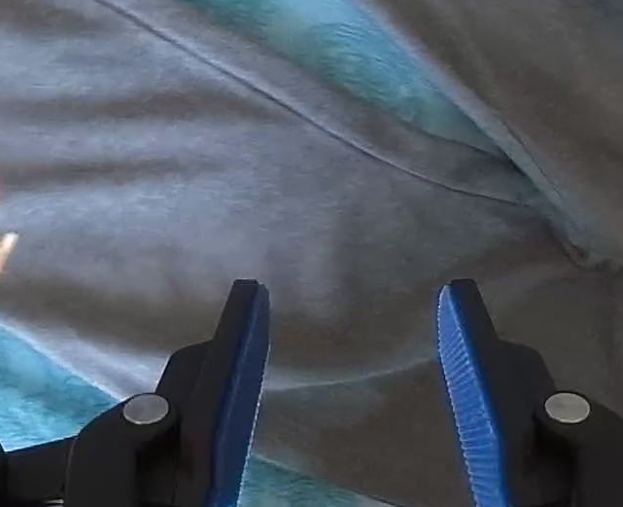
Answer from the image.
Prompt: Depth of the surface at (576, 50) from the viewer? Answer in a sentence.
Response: The scene depth at the surface at (576, 50) is 31.4 centimetres.

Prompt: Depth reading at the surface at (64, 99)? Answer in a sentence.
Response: Seen from the camera, the surface at (64, 99) lies at a depth of 27.7 centimetres.

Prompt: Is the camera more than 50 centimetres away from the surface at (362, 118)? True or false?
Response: false

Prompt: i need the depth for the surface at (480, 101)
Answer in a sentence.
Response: The estimated depth of the surface at (480, 101) from the camera is 30.9 centimetres.

